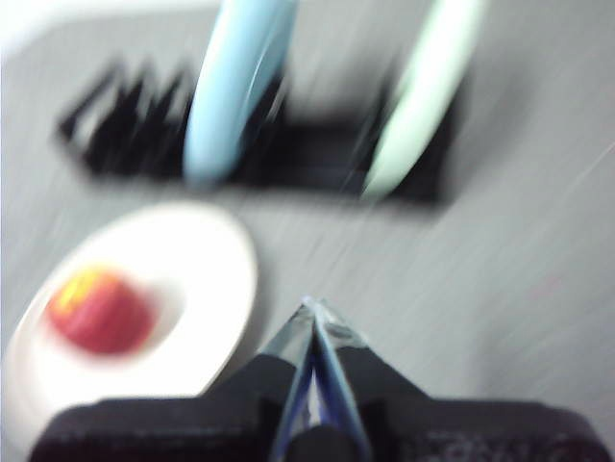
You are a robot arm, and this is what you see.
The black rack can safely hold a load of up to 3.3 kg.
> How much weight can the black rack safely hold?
The black rack can safely hold up to 3.3 kg.
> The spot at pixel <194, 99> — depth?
12.7 in
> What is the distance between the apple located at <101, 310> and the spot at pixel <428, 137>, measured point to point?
10.2 in
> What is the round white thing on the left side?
It looks like a white plate.
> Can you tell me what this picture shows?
A blurry view from above a gripper shows a grey surface with a red and yellow apple-like object on a white plate, next to a black rack holding a blue and a pale green dish.
